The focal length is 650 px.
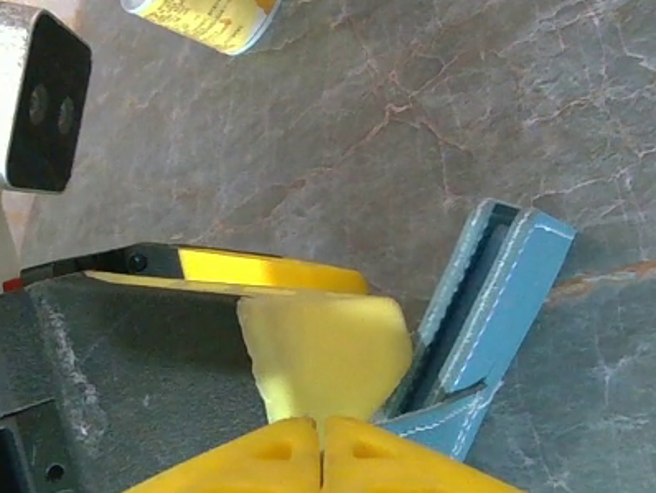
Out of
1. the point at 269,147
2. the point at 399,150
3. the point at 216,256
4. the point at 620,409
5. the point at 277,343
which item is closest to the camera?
the point at 277,343

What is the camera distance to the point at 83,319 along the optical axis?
113 mm

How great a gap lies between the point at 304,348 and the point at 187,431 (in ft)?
0.079

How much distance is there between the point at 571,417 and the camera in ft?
0.596

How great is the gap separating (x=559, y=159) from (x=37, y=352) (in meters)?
0.156

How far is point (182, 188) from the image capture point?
37.7cm

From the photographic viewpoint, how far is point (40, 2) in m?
0.654

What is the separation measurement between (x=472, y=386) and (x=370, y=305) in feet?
0.241

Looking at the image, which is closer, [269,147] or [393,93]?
[393,93]

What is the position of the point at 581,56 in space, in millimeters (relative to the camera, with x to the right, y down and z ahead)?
(80, -60, 199)

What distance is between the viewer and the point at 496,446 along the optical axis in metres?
0.197

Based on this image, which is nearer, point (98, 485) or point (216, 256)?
point (98, 485)

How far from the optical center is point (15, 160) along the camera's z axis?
14.5 centimetres

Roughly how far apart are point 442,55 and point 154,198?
22.5 cm

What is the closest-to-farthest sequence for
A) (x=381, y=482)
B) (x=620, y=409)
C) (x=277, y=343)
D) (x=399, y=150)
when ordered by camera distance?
1. (x=381, y=482)
2. (x=277, y=343)
3. (x=620, y=409)
4. (x=399, y=150)

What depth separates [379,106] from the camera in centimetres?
26.5

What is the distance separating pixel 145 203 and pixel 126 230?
2.9 cm

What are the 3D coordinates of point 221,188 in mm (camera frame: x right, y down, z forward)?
(-57, -31, 345)

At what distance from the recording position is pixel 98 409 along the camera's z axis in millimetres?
113

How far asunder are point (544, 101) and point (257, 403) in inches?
5.81

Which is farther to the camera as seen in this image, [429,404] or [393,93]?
[393,93]

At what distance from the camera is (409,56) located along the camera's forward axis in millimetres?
257

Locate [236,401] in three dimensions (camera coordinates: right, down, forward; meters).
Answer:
(-0.015, 0.025, 0.108)
